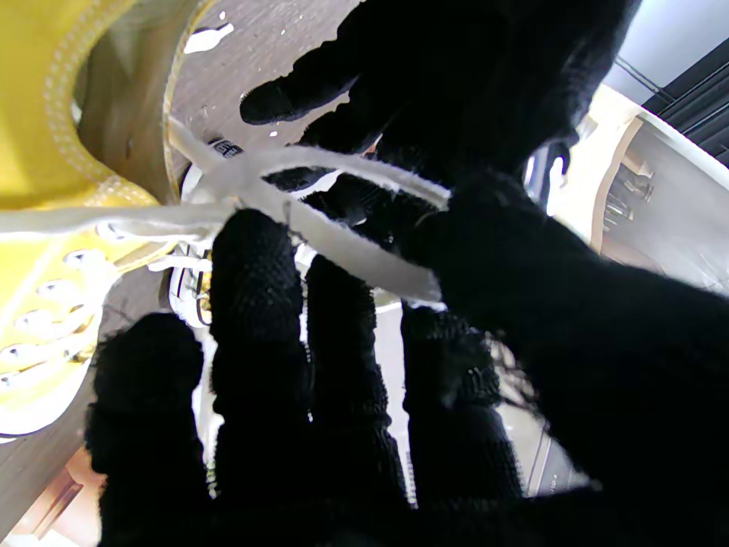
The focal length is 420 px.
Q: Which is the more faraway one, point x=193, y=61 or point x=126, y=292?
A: point x=126, y=292
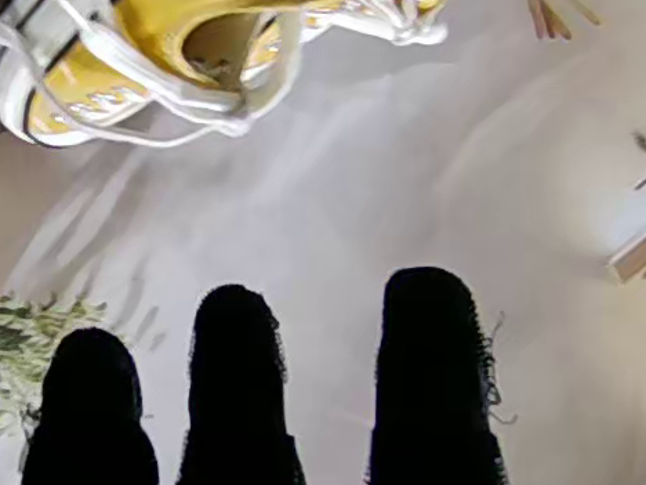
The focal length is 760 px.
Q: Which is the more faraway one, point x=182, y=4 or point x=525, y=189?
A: point x=525, y=189
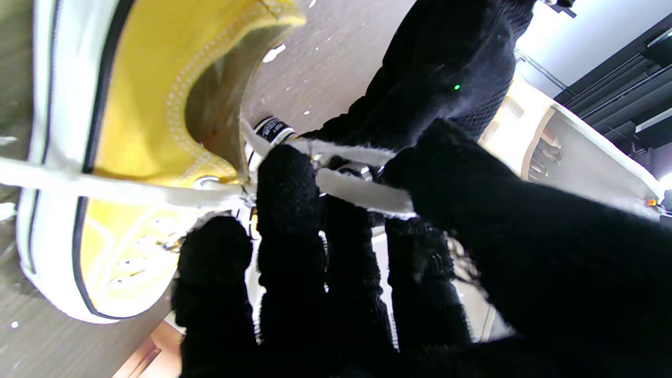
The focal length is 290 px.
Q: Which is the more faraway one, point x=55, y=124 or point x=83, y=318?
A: point x=83, y=318
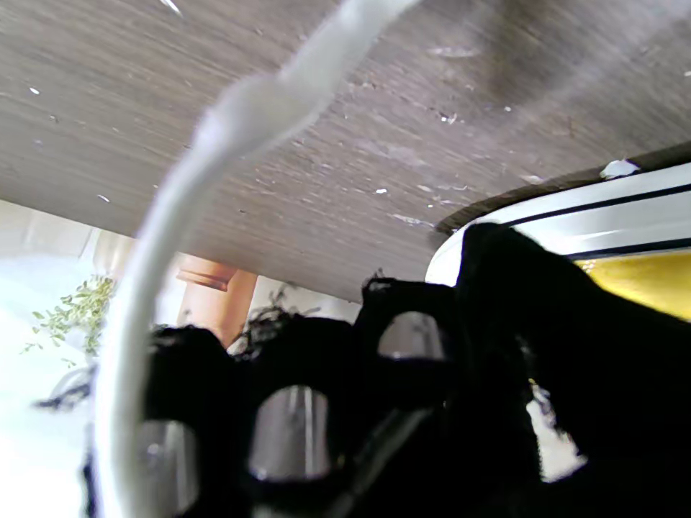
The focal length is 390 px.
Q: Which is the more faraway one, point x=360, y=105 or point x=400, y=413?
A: point x=360, y=105
